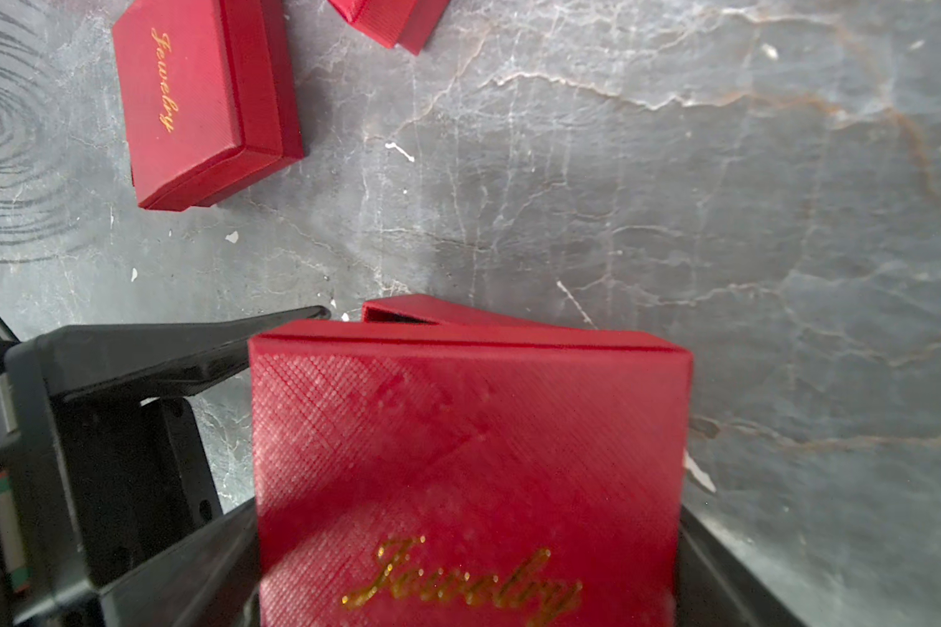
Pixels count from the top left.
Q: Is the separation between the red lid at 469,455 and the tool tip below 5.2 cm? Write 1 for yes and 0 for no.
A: 1
